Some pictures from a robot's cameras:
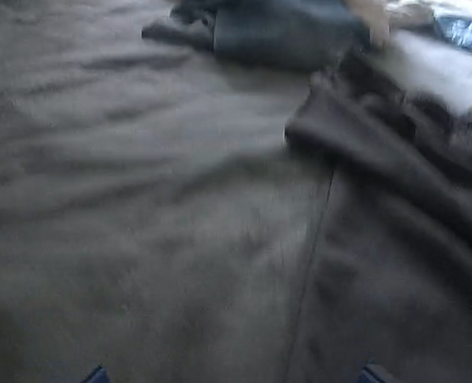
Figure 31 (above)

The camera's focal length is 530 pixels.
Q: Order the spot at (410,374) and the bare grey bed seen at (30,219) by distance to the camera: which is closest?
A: the spot at (410,374)
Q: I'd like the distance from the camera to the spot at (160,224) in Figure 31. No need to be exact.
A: about 314 mm
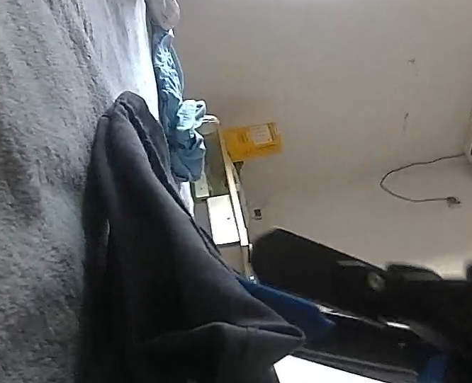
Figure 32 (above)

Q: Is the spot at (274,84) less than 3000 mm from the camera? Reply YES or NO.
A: YES
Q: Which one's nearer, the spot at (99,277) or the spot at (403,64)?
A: the spot at (99,277)
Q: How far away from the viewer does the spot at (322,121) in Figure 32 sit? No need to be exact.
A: about 2696 mm
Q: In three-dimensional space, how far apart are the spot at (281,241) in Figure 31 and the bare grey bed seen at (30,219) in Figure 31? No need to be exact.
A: about 153 mm
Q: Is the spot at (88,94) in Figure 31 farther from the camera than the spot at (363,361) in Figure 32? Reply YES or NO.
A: YES
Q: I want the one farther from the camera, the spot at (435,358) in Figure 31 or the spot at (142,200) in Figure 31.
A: the spot at (142,200) in Figure 31
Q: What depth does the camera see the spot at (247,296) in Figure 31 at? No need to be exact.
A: about 270 mm
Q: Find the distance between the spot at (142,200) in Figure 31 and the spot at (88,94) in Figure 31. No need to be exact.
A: about 202 mm
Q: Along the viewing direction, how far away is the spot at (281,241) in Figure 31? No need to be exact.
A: about 315 mm
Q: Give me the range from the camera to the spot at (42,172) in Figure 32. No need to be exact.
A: about 161 mm
